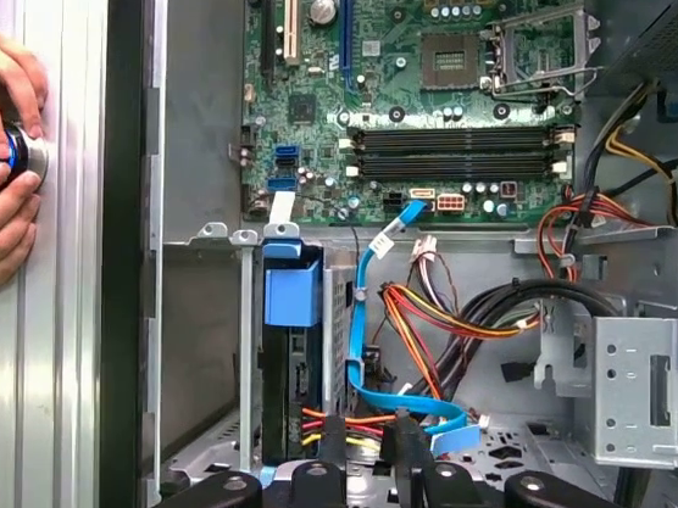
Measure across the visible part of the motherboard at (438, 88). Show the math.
True span ≈ 24.1 cm
Edges: (244, 87), (574, 89)
Span in pixels = √((574 - 244)² + (89 - 87)²) = 330 px
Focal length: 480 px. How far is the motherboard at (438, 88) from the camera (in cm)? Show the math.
Distance = focal length · true span / span in pixels = 480 · 24.1 / 330 = 35.1 cm
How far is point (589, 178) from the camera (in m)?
0.33
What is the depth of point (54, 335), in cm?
42.5
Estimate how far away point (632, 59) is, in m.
0.28
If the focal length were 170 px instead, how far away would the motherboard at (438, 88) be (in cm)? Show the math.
Distance = focal length · true span / span in pixels = 170 · 24.1 / 330 = 12.4 cm
